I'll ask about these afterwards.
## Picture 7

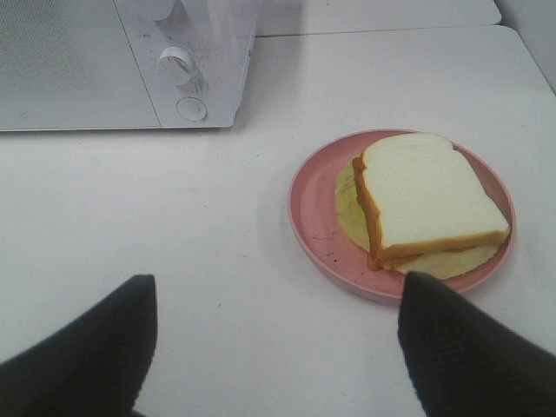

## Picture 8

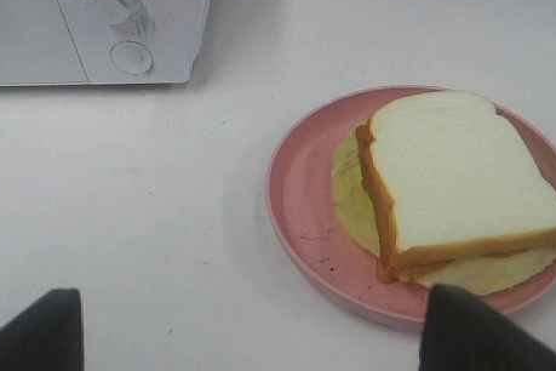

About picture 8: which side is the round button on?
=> left
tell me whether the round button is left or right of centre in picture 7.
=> left
